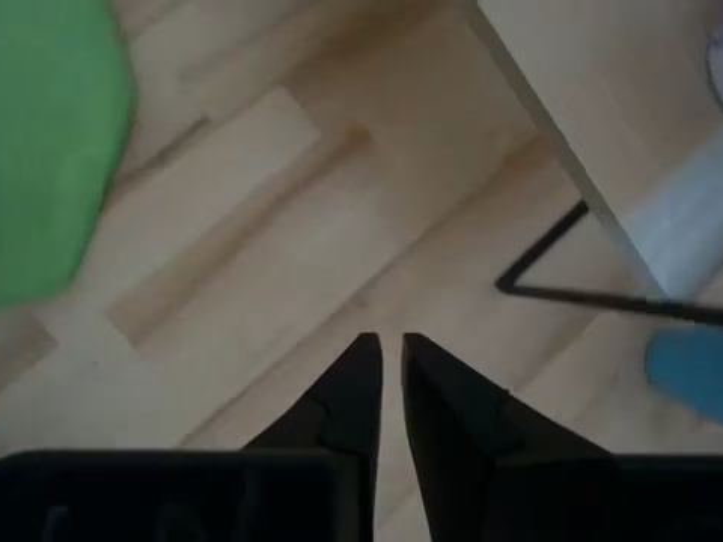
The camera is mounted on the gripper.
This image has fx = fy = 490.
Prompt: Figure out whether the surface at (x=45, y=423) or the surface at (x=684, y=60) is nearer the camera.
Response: the surface at (x=684, y=60)

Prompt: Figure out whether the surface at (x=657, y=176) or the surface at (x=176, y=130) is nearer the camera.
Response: the surface at (x=657, y=176)

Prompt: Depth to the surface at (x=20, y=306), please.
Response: 27.5 centimeters

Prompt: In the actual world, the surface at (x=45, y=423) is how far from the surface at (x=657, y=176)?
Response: 35.0 centimeters

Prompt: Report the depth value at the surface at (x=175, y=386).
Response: 30.3 centimeters

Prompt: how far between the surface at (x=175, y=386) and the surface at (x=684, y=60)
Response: 31.9 centimeters

